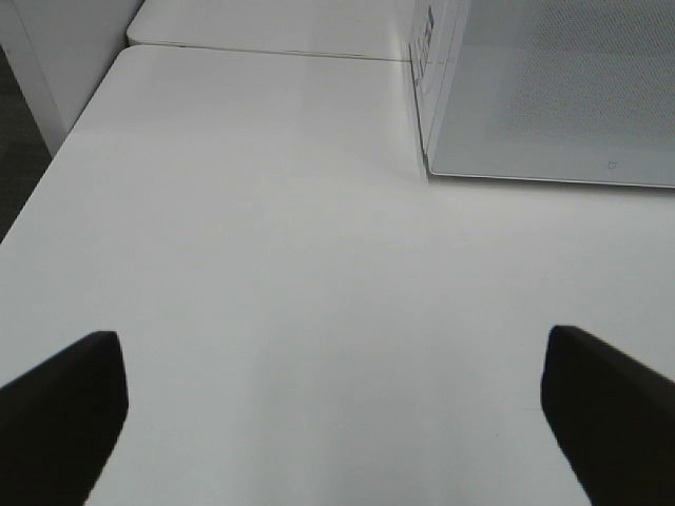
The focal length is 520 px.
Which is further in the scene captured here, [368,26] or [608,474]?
[368,26]

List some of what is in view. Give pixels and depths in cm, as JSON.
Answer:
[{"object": "microwave", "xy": [548, 95], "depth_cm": 46.3}]

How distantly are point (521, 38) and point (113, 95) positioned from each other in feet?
1.577

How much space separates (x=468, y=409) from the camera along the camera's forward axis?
14.91 inches

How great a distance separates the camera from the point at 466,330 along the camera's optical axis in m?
0.425

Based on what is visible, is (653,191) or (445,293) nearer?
(445,293)

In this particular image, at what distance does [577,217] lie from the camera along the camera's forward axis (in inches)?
20.15

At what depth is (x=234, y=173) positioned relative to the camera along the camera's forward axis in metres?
0.553

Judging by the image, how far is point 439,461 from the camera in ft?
1.159

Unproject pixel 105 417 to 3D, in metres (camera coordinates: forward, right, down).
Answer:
(0.111, -0.048, 0.040)

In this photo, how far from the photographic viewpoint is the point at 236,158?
0.569m

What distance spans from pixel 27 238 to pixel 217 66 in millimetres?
338

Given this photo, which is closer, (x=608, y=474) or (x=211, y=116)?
(x=608, y=474)

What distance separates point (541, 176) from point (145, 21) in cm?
61.4

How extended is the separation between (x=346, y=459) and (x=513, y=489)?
0.360 feet

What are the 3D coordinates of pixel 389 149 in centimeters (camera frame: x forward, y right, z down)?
(58.7, 6.1, -9.1)

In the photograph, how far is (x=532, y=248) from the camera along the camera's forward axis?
48.0 centimetres

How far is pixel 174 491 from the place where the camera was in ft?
1.103
